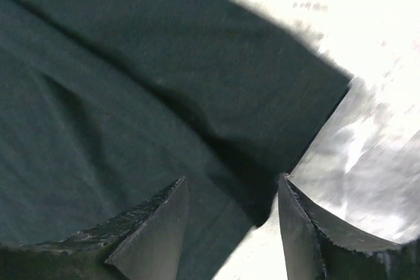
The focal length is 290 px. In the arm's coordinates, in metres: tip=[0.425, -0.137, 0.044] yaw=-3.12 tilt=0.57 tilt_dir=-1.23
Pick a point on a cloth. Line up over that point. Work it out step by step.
Cloth: at (148, 98)
Spot straight below the gripper: (241, 168)
Offset right in the image ≈ -0.050 m
Offset up in the image ≈ 0.040 m
Image right, in the arm's axes = (cos(yaw), sin(yaw)) = (cos(-3.12), sin(-3.12)) = (-1.000, -0.022)
Image up, in the arm's axes = (-sin(yaw), cos(yaw)) = (0.022, -1.000)
Move = offset right * image right + offset up * image up = -0.050 * (-1.000, -0.022) + 0.040 * (0.022, -1.000) = (0.051, -0.039) m
New position = tip + move = (0.425, -0.137) + (0.051, -0.039) = (0.476, -0.176) m
Length of the move = sqrt(0.051^2 + (-0.039)^2) = 0.064 m
Lined up before the move (within 0.02 m)? 0.064 >= 0.02, so no
